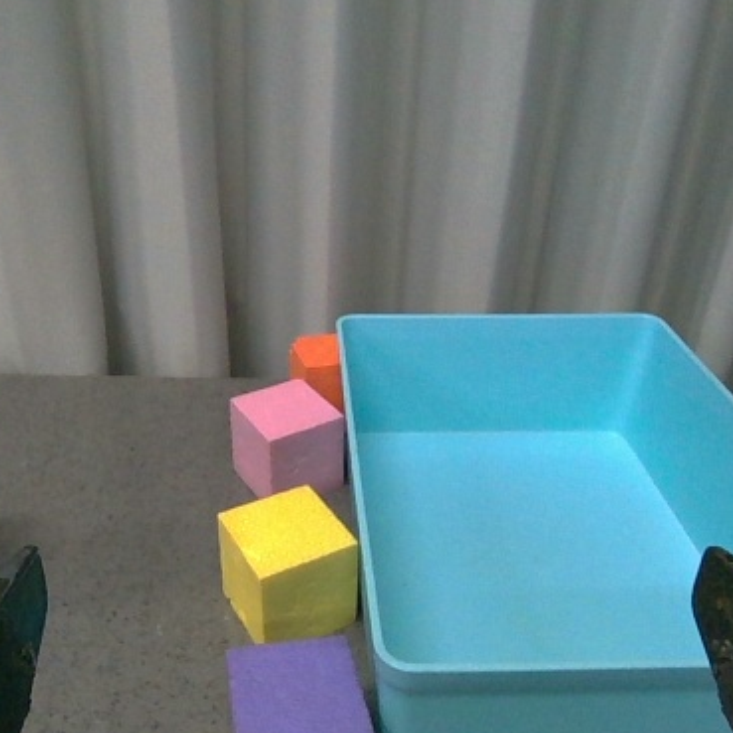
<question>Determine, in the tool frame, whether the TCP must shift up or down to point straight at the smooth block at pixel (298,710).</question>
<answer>down</answer>
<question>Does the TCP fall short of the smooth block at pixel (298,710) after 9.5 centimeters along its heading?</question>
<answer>yes</answer>
